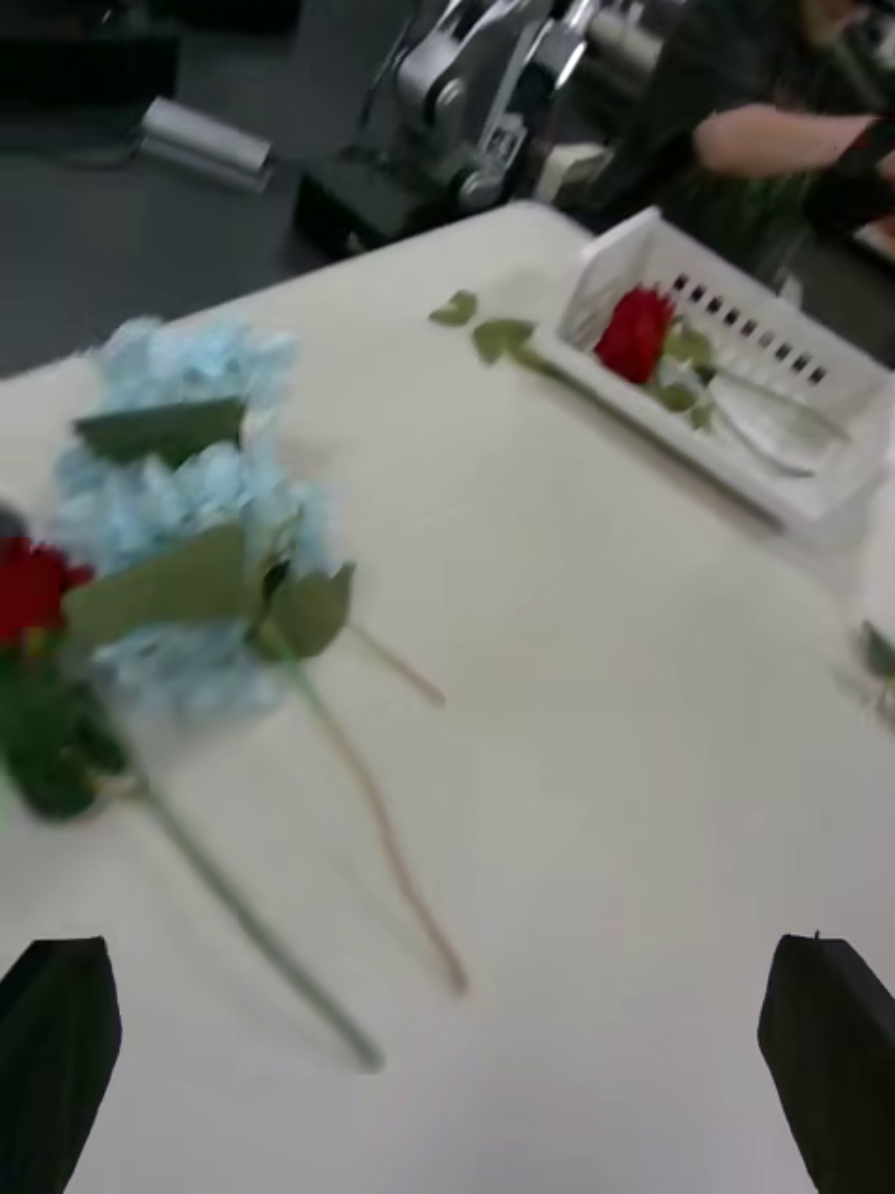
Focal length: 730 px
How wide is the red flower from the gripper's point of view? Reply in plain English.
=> In reality, the red flower is 6.1 cm wide.
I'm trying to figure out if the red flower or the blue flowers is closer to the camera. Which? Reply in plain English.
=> Measured from the camera, the closer of the red flower and the blue flowers is the blue flowers.
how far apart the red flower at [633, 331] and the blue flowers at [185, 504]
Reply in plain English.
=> The Euclidean distance from the red flower to the blue flowers measures 55.3 cm.
